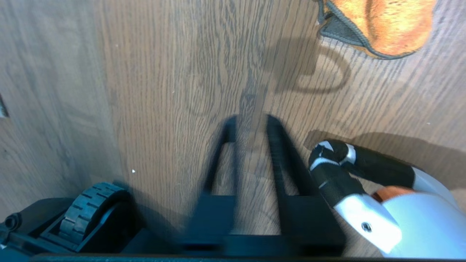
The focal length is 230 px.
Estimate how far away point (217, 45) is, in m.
0.299
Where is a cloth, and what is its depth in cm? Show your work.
Pixel: (379, 25)
Edges: (319, 29), (431, 29)
Size in the image = 431 − 319 = 112 px
Physical size ≈ 9.8 cm
Distance from the camera = focal length × physical size ÷ size in the image = 230 × 9.8 ÷ 112 = 20.1 cm
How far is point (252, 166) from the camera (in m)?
0.378
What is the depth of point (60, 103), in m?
0.441
